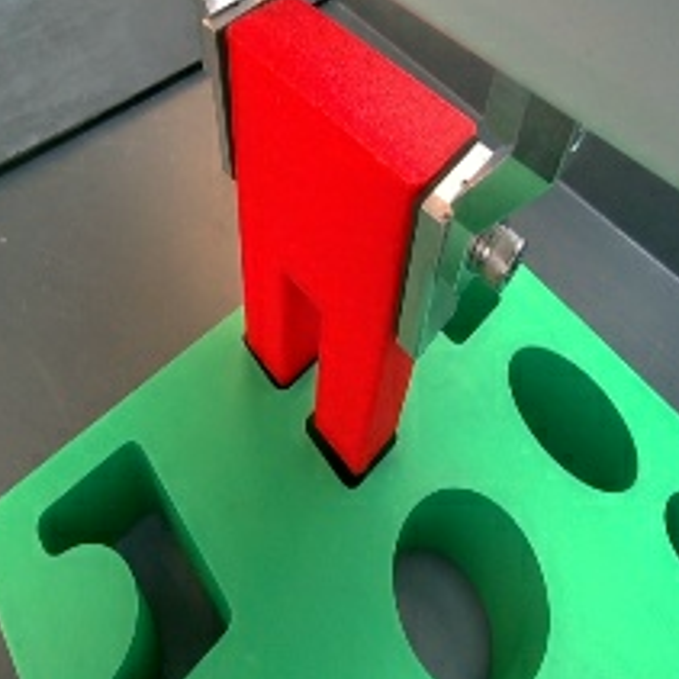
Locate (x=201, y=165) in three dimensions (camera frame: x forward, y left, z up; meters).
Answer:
(0.318, 0.090, 0.084)

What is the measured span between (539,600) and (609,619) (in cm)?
2.2

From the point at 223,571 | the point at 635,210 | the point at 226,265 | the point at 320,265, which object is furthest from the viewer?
the point at 635,210

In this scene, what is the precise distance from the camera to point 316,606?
0.161m

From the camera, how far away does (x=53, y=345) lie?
245 millimetres

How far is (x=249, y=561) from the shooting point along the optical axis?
0.539 ft

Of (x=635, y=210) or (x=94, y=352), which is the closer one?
(x=94, y=352)

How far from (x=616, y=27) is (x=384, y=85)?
2.46 inches

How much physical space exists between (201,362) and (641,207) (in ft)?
0.956

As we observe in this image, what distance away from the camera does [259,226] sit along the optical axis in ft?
0.509

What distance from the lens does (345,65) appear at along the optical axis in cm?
12.1

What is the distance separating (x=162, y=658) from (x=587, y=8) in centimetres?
20.2

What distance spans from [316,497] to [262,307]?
54 mm

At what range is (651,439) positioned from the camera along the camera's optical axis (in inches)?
8.21

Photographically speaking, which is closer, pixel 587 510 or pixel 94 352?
pixel 587 510

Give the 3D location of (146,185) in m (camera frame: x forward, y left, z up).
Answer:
(0.303, 0.120, 0.072)

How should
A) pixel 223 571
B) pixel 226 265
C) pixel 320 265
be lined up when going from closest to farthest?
pixel 320 265 → pixel 223 571 → pixel 226 265

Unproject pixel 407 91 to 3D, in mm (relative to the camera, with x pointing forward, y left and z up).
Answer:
(118, -16, 44)

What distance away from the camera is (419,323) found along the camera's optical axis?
12.4 cm

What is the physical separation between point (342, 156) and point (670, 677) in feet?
0.534

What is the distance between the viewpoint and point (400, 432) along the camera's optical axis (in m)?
0.194

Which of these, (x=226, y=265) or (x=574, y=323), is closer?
(x=574, y=323)

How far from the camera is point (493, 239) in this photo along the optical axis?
0.360 ft
